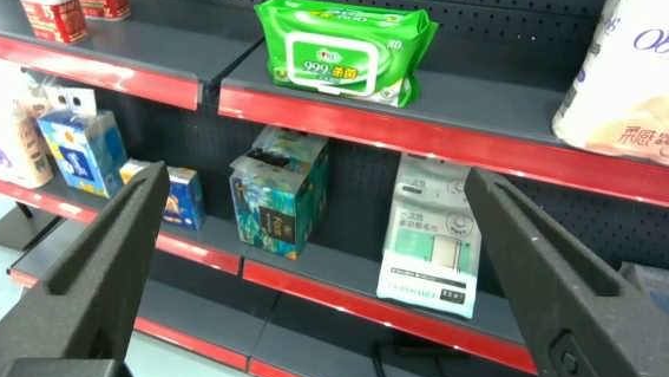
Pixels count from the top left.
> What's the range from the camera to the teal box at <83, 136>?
I'd say 78.2 cm.
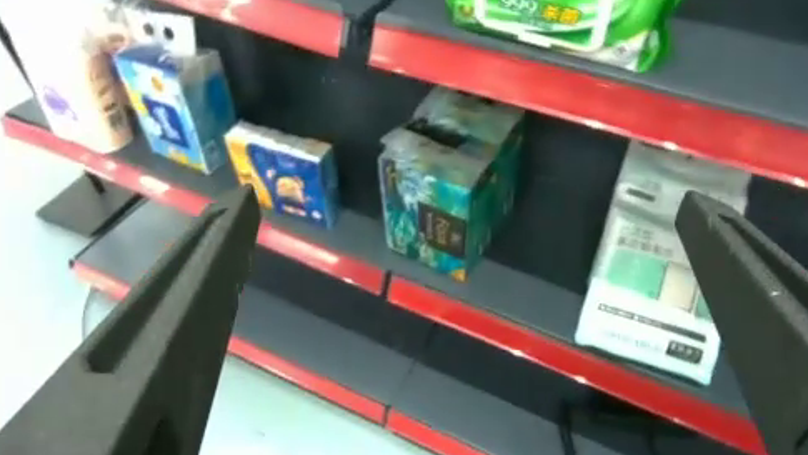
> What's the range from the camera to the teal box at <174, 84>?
I'd say 78.0 cm.
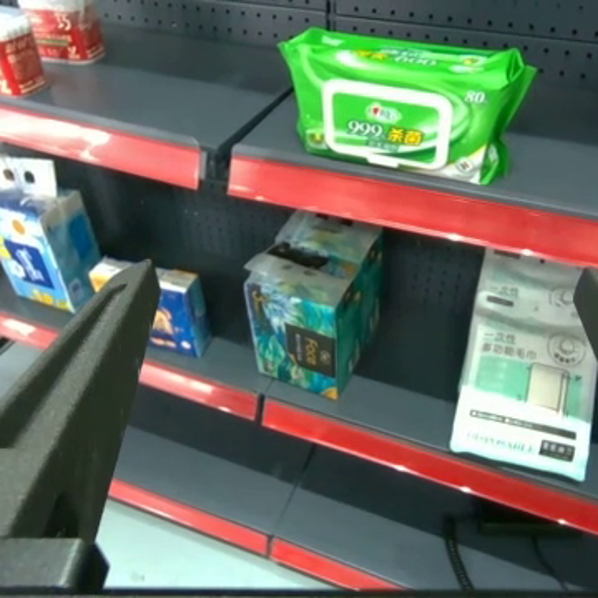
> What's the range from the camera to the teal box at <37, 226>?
I'd say 78.6 cm.
